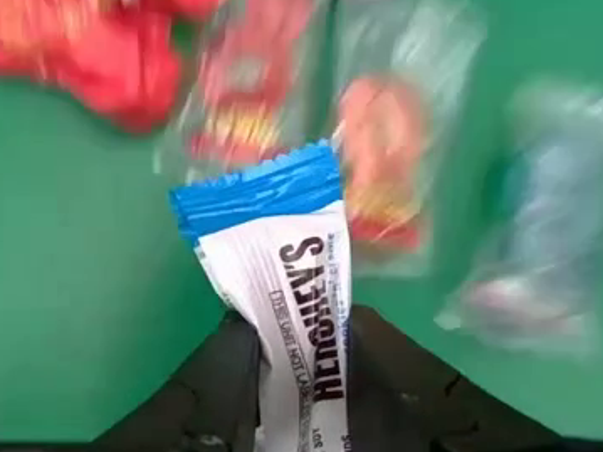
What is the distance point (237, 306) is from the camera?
9.3 centimetres

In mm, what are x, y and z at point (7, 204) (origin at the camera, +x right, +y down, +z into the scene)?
(-73, -6, 126)

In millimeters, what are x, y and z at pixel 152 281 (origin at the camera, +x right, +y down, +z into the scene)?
(-37, 14, 131)

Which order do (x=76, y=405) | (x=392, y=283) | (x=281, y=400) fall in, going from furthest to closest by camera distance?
1. (x=392, y=283)
2. (x=76, y=405)
3. (x=281, y=400)

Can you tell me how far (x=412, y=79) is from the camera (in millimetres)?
150

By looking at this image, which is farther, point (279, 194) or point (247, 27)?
point (247, 27)

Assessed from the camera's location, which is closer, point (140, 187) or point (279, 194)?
point (279, 194)

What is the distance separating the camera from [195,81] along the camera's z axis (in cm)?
13.6

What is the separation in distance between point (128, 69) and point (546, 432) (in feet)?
0.359

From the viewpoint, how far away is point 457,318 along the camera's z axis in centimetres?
14.8

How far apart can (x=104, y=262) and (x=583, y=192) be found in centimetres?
12.3

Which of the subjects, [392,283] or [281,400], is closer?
[281,400]

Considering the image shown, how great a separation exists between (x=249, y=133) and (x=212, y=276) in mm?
54

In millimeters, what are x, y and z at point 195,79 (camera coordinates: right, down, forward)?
(-27, -37, 137)

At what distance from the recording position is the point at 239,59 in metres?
0.139

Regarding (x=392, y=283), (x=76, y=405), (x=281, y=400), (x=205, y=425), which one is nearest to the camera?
(x=205, y=425)

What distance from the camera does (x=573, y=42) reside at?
6.70 inches

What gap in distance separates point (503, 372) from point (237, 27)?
0.113m

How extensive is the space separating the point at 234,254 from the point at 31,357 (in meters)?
0.066

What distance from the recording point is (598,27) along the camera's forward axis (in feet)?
0.568

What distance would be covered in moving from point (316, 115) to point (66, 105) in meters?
0.064

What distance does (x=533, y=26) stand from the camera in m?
0.168

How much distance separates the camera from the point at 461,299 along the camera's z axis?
14.8cm
